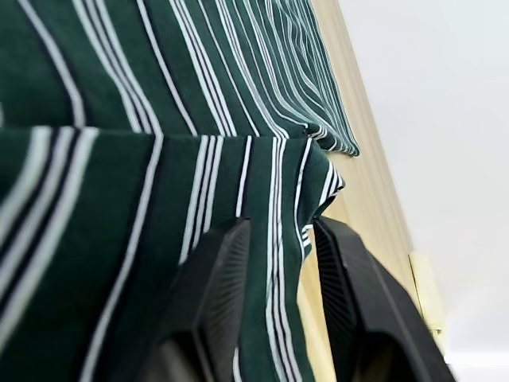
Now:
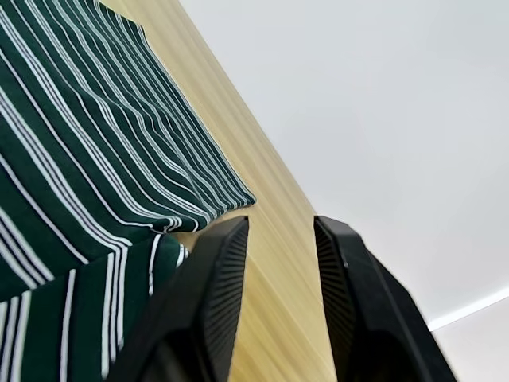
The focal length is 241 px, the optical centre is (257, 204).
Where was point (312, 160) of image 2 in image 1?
[438, 140]
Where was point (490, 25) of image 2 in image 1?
out of view
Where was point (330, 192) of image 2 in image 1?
[447, 184]
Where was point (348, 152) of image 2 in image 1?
[492, 141]
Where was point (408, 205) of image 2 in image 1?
out of view
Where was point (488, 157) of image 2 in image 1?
out of view
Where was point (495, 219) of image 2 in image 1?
out of view
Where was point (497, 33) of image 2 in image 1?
out of view
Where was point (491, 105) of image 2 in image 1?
out of view
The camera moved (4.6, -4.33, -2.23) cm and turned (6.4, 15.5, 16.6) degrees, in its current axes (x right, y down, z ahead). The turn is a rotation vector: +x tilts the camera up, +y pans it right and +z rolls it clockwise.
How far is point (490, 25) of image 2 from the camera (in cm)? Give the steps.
Same point in image 1: out of view, so can't triangulate
Estimated depth ~ 51.9 cm
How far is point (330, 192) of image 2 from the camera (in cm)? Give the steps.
Same point in image 1: (447, 184)
Lens distortion: small
Corrected for the turn = (447, 184) rotated by (-6.4, -15.5, -16.6) degrees = (350, 175)
Disparity in x = 350 - 330 = 20 px
Pixels from centre = 350 - 257 = 93 px
Depth = (focal length * move right - pixels from centre * move ahead) / disparity = (241 * 4.6 - 93 * (-2.23)) / 20 = (1108.6 - (-207.39)) / 20 = 1315.99 / 20 = 65.8 cm
